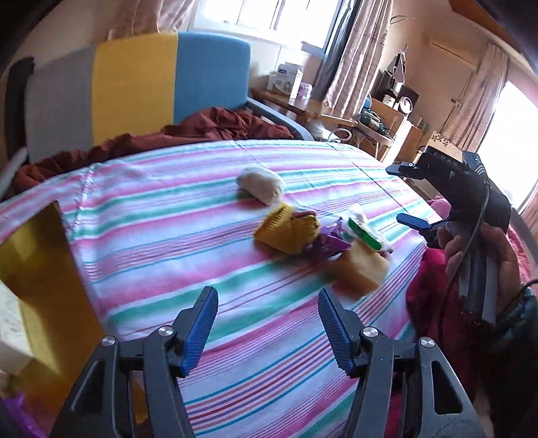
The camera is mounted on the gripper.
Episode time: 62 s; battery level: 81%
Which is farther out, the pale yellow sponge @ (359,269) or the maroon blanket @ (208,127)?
maroon blanket
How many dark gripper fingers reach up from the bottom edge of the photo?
Two
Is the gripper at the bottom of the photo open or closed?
The gripper is open.
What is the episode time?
62 s
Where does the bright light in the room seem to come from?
It comes from the windows.
